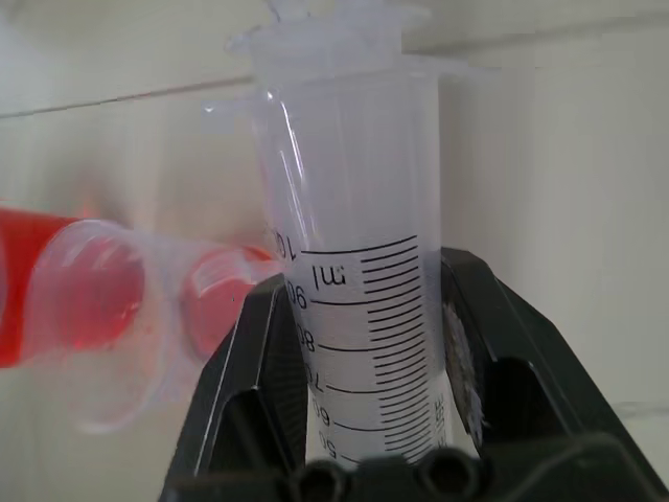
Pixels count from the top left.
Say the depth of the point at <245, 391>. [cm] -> Approx. 6.0 centimetres.
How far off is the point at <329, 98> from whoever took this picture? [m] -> Approx. 0.068 metres.
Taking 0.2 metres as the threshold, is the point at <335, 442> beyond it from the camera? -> No.
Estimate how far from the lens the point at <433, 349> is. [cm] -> Approx. 8.3 centimetres.
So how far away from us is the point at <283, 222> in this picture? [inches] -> Approx. 3.0 inches.
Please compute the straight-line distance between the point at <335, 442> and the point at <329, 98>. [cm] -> Approx. 7.1 centimetres.
